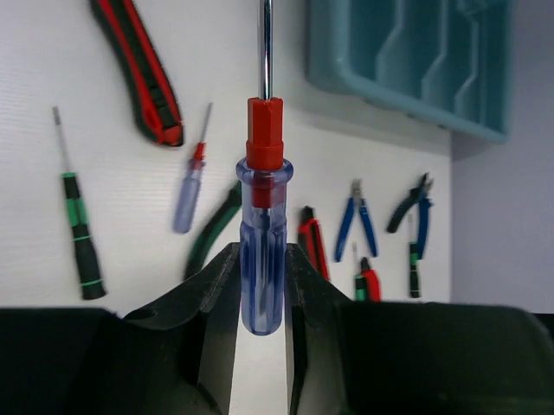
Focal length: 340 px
Give me the range from the camera to pixel [429, 255]. I need it in meters.
Answer:
0.659m
Pixel [137, 80] and pixel [78, 360]: which is further from the camera?
Answer:
Pixel [137, 80]
Between pixel [508, 218] and pixel [126, 184], which is at greater depth?
Answer:
Pixel [508, 218]
Estimate the distance from the camera to pixel [512, 240]. I need it in meters.
Answer:
0.652m
How far back from the lens is pixel [196, 171] in meters?
Answer:
0.318m
